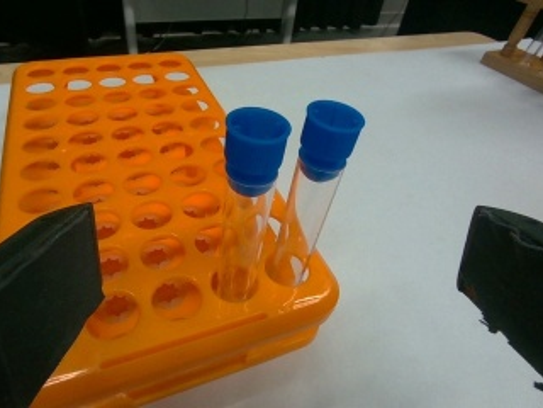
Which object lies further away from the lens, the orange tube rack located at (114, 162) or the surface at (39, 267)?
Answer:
the orange tube rack located at (114, 162)
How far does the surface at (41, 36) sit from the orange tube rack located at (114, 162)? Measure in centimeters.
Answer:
roughly 171.9 centimeters
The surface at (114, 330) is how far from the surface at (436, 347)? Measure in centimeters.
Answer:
roughly 15.4 centimeters
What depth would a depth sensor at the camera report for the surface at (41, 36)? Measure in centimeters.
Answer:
roughly 148.3 centimeters
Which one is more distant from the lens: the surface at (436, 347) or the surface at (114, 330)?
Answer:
the surface at (436, 347)
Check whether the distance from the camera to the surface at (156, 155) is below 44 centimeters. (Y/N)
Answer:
Y
